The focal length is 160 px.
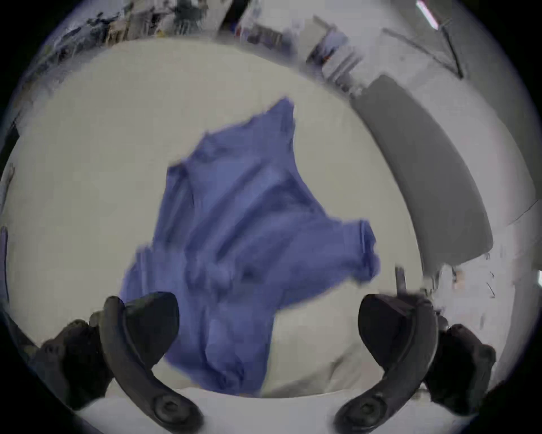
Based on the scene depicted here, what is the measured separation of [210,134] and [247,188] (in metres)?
0.148

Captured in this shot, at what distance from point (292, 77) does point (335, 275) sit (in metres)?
1.133

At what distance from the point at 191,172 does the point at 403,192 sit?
1.122 m

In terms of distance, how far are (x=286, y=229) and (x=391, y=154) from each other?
108.2 centimetres

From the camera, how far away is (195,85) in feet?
1.094

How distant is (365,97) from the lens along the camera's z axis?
98.2cm

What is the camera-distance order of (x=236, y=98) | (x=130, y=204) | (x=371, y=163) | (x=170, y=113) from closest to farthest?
(x=130, y=204)
(x=170, y=113)
(x=236, y=98)
(x=371, y=163)

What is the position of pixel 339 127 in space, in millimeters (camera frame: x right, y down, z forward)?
(350, -467, 692)

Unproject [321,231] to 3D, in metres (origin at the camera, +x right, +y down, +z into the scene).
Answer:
(0.111, 0.031, 0.338)

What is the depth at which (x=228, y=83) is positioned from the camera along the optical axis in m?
0.405

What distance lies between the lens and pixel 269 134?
382 millimetres

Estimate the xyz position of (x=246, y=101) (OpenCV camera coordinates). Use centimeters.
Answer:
(-7.6, -35.2, 40.0)

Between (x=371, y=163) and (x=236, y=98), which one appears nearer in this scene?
(x=236, y=98)

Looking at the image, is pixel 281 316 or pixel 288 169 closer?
pixel 281 316

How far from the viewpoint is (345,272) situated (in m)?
0.325

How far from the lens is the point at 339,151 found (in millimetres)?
553

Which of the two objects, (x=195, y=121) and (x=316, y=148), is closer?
(x=195, y=121)

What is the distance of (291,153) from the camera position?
1.275 feet

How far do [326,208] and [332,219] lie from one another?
3.2 cm

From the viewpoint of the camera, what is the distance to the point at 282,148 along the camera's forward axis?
381 mm

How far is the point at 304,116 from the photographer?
1.761ft

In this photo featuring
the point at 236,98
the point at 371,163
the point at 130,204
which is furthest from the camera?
the point at 371,163

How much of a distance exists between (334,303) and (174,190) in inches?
14.60
